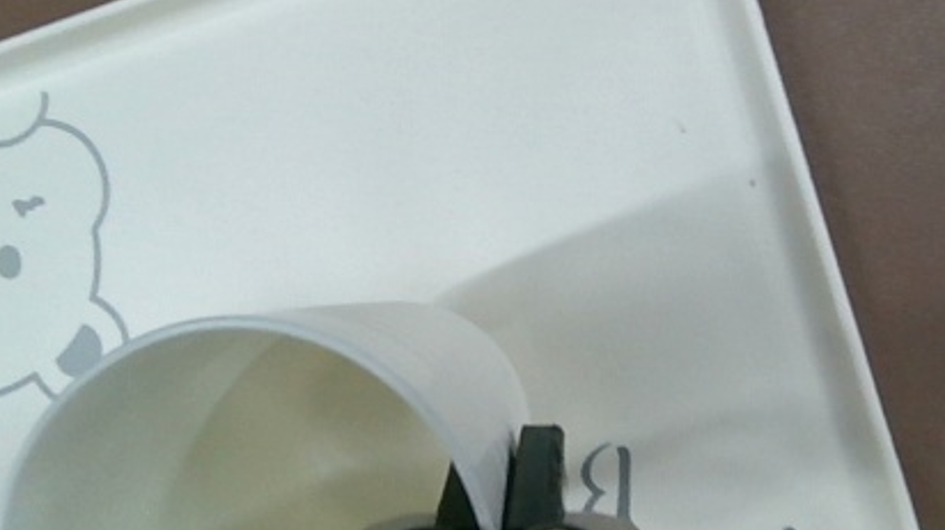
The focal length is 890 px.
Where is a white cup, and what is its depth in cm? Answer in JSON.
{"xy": [223, 439], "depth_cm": 18.4}
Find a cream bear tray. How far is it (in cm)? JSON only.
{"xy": [487, 99], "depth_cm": 23.3}
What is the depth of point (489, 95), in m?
0.233
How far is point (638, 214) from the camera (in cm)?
22.6
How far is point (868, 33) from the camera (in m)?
0.222
